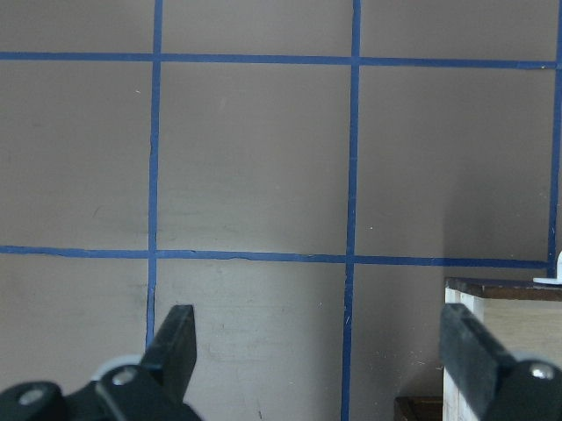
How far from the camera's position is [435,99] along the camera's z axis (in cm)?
48.8

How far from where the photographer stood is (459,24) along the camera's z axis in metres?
0.486

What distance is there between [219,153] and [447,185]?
0.274 meters

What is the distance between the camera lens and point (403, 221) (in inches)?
19.30

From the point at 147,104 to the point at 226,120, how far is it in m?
0.098

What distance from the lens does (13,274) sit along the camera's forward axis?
499 mm

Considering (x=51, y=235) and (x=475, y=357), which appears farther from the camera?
(x=51, y=235)

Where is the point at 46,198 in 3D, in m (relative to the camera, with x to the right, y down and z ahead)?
(-0.294, -0.013, 0.498)

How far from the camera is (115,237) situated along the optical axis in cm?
49.7

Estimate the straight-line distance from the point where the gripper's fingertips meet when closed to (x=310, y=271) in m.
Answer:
0.336

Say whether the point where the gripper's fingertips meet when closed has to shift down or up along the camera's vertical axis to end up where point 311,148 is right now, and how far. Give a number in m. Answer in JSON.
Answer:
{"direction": "up", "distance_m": 0.112}

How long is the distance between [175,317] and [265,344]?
15.10 inches

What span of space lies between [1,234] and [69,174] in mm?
113

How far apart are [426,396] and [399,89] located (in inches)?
14.49

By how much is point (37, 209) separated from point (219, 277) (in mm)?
237

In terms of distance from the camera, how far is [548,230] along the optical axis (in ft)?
1.599

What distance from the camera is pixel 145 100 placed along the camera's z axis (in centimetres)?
49.4

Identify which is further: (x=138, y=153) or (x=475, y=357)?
(x=138, y=153)

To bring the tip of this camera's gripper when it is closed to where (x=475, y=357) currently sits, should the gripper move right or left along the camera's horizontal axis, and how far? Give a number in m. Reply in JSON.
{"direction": "right", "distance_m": 0.041}

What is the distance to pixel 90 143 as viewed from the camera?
496 millimetres

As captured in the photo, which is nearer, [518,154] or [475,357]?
[475,357]

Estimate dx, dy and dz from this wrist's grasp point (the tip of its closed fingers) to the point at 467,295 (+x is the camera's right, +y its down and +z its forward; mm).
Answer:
(134, 31, 174)

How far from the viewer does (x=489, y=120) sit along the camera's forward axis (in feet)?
1.598

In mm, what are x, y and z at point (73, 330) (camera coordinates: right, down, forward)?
(-261, 147, 498)

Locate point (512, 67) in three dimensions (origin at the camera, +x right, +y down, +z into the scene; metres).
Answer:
(0.267, -0.169, 0.486)
